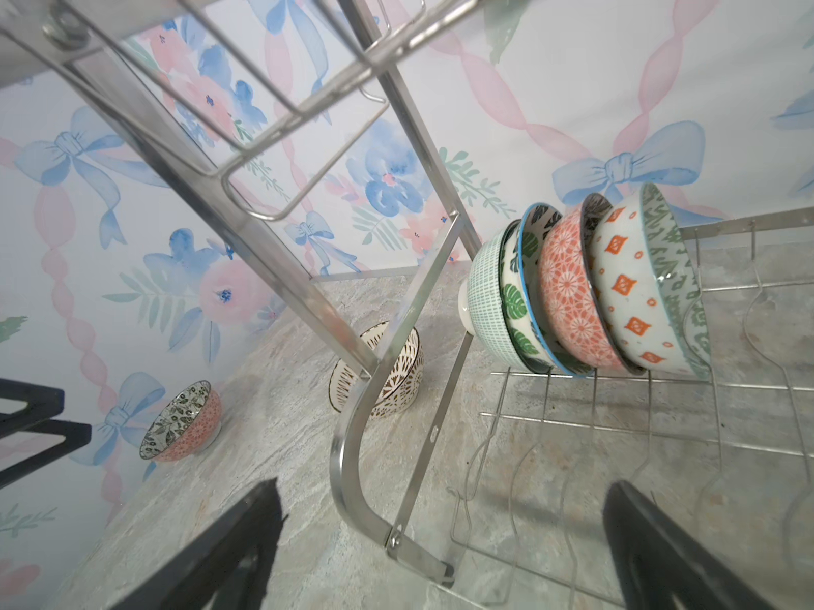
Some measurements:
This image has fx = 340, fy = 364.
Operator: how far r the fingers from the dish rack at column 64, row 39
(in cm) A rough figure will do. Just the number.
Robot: 17
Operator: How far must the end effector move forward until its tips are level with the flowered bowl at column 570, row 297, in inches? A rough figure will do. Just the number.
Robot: 5
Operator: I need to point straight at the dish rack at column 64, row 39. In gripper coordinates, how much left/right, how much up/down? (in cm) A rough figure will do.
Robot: 11 left; 11 up
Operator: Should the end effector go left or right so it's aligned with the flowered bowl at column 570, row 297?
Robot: right
